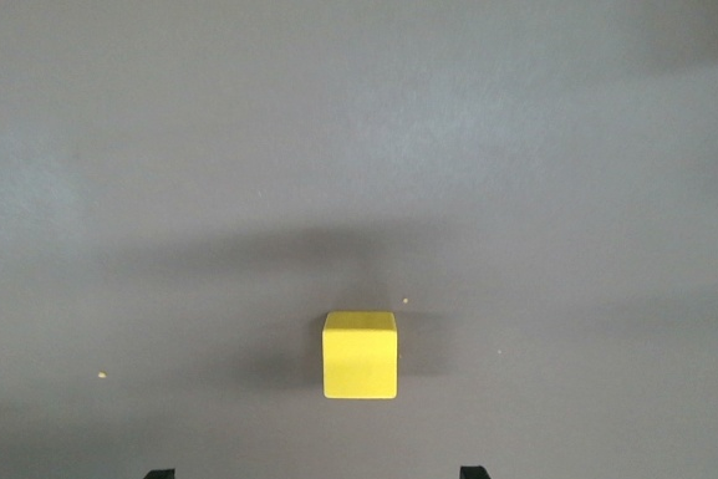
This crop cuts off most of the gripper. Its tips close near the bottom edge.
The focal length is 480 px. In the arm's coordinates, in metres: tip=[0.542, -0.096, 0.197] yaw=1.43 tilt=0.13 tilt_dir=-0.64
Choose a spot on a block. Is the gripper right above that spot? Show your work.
Block: pixel (360, 355)
Going straight down, the gripper lands at: (346, 336)
Offset right in the picture: about 0.009 m
Offset up in the picture: about -0.013 m
Picture right, in the arm's axes = (cos(yaw), sin(yaw)) = (cos(1.43), sin(1.43)) = (0.140, 0.990)
Picture up, in the arm's axes = (-sin(yaw), cos(yaw)) = (-0.990, 0.140)
Move = offset right * picture right + offset up * picture up = 0.009 * (0.140, 0.990) + (-0.013) * (-0.990, 0.140) = (0.014, 0.007) m
Goal = tip + move = (0.542, -0.096) + (0.014, 0.007) = (0.556, -0.089) m
Distance to move = sqrt(0.014^2 + 0.007^2) = 0.016 m
Lined up (within 0.02 m)? 0.016 < 0.02, so yes
